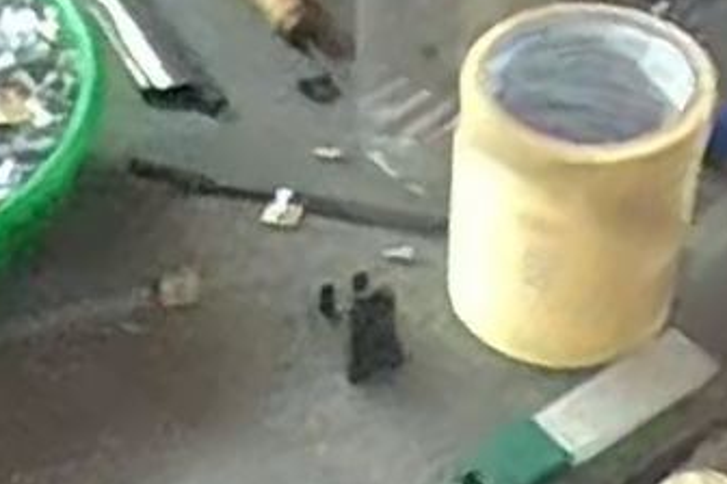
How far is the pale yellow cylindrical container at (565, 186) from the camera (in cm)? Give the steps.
Endpoints: (581, 1), (581, 370)
Actual size ≈ 15.0 cm
Apparent size = 370 − 1 = 369 px
Focal length ≈ 1690 px
Depth = focal length × actual size / apparent size = 1690 × 15.0 / 369 = 68.7 cm
